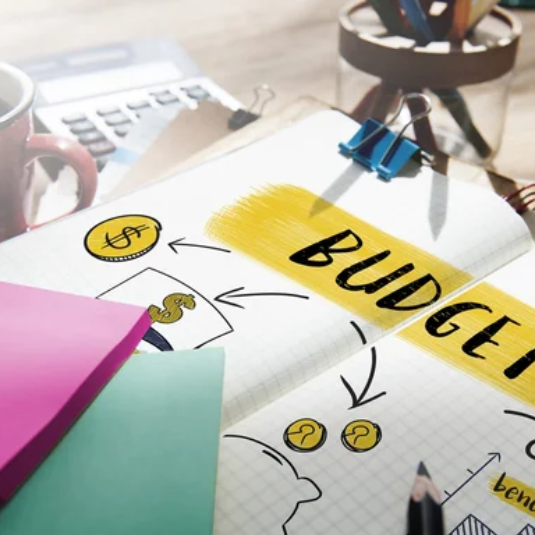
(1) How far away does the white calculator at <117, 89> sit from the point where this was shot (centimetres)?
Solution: 73.2 centimetres
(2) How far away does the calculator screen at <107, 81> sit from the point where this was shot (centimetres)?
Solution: 74.2 centimetres
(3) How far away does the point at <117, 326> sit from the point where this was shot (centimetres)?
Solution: 50.2 centimetres
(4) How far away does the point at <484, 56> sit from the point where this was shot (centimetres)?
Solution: 62.8 centimetres
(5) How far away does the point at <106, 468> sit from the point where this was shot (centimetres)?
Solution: 46.0 centimetres
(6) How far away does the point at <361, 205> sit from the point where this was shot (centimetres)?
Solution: 59.4 centimetres
